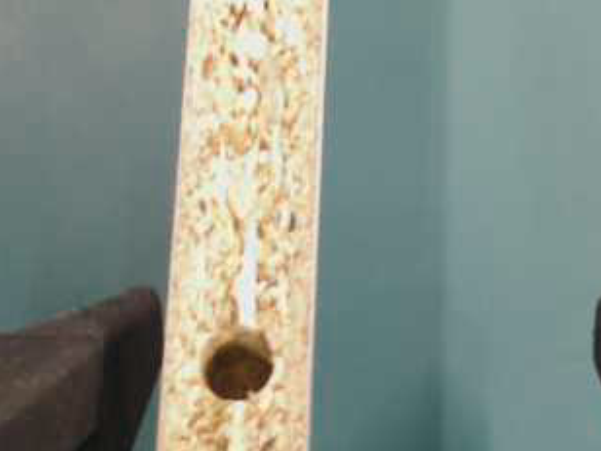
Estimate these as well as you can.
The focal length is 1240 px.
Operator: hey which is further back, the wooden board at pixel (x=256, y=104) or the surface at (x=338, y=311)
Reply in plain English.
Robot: Seen from the camera, of the wooden board at pixel (x=256, y=104) and the surface at (x=338, y=311) the further one is the surface at (x=338, y=311).
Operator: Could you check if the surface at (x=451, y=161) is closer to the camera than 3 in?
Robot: Nope
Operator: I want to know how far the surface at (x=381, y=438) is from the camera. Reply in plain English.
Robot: The distance from the camera to the surface at (x=381, y=438) is 17.3 cm.
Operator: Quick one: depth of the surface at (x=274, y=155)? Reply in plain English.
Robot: The z-distance from the camera to the surface at (x=274, y=155) is 12.9 cm.
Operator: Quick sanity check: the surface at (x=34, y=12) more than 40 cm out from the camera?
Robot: Nope
